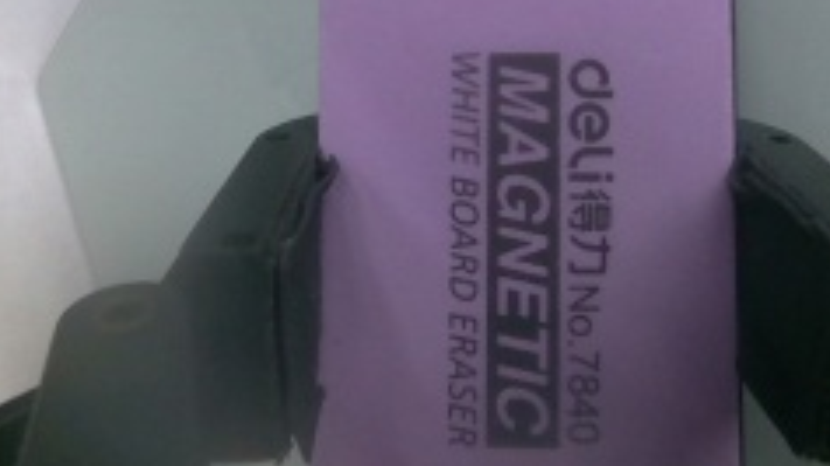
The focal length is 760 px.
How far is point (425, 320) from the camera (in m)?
0.089
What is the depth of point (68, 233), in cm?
23.1
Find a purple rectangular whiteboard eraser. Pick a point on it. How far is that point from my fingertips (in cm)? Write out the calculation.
Where the fingertips would meet: at (510, 184), depth: about 11.2 cm
Purple rectangular whiteboard eraser: at (530, 415), depth: about 8.7 cm
Forward = object depth - fingertip depth = 8.7 - 11.2 = -2.5 cm
Right of the fingertips: about 0.0 cm
Down from the fingertips: about 2.5 cm
Straight-line distance = sqrt(forward^2 + right^2 + down^2) = sqrt((-2.5)^2 + 0.0^2 + 2.5^2) = 3.5 cm
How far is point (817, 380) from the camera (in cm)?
7.2
